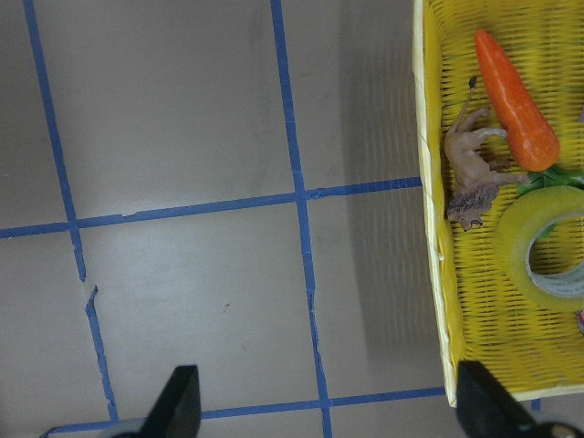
| L/R of the roll w.r.t. gripper | Right. |
| Wrist image vertical direction from the gripper axis for the roll | Up. |
